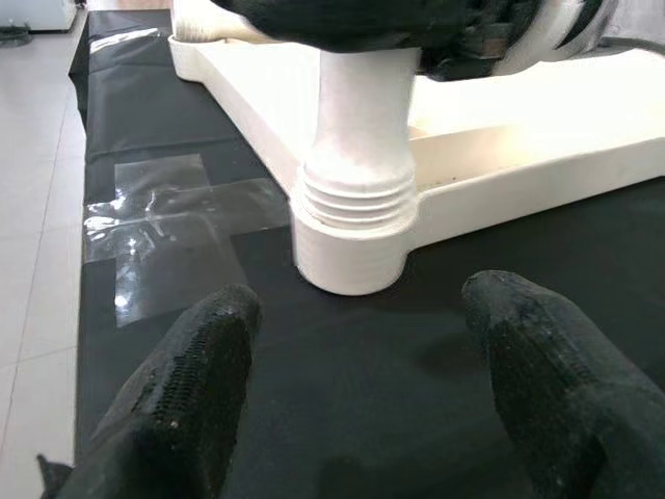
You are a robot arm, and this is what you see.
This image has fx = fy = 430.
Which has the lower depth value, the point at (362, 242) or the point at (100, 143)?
point at (362, 242)
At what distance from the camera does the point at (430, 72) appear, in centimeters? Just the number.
17.8
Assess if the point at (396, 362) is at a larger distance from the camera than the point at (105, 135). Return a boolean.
false
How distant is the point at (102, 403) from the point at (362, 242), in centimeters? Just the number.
12.8
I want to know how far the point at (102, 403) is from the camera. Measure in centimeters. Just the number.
16.6
